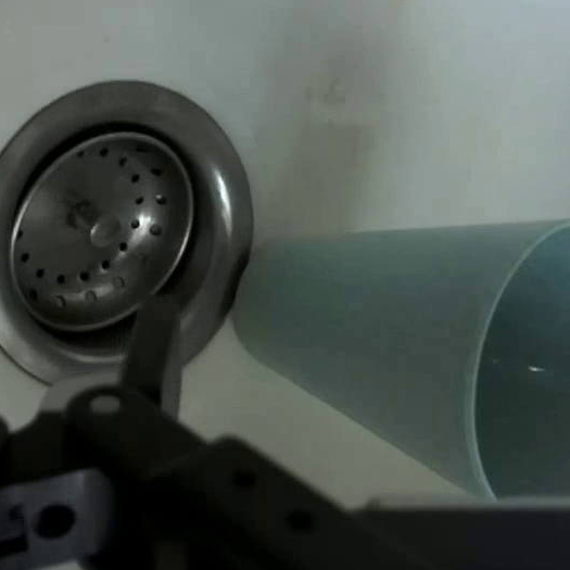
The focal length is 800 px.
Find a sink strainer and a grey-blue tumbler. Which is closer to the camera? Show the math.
Sink strainer: at (105, 230), depth ≈ 29.1 cm
Grey-blue tumbler: at (382, 317), depth ≈ 23.3 cm
Comparison: 23.3 < 29.1
Closer: grey-blue tumbler
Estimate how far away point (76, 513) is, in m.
0.115
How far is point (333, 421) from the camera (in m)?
0.352
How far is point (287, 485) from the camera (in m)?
0.090
